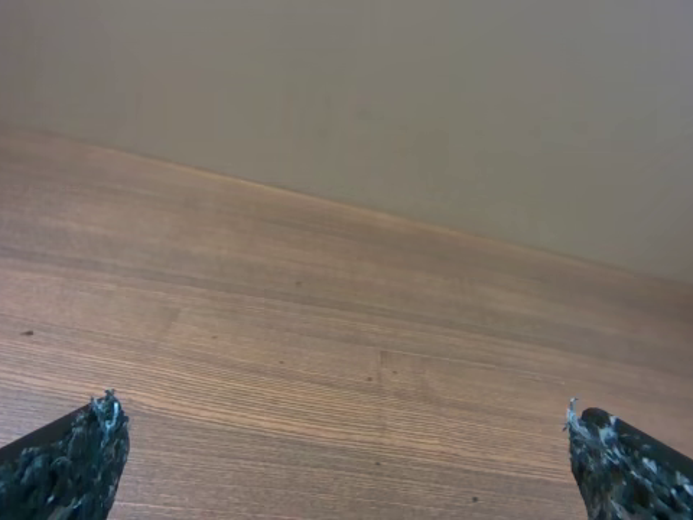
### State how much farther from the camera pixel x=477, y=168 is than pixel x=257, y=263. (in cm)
15.4

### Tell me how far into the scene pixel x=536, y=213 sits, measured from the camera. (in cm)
63.4

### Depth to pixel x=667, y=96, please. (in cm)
55.6

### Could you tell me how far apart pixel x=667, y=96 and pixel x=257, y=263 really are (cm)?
52.8

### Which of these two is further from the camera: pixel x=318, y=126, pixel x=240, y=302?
pixel x=318, y=126

